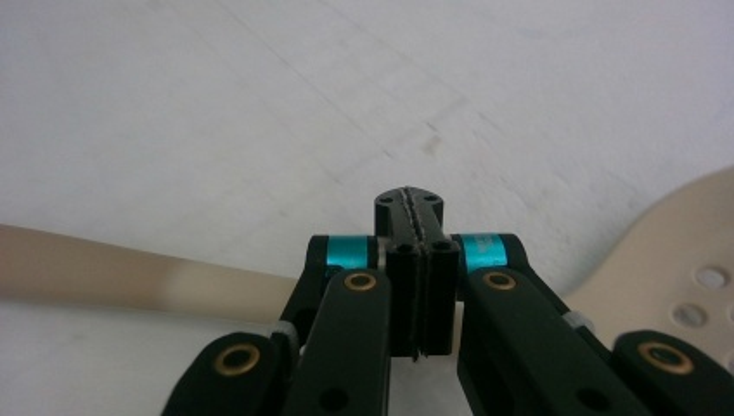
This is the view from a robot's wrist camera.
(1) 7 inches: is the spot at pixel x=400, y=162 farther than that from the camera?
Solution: no
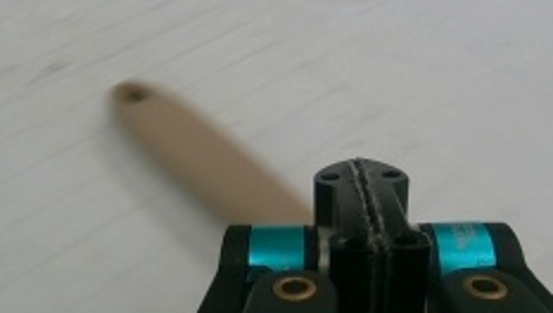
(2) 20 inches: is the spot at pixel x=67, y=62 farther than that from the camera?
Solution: no
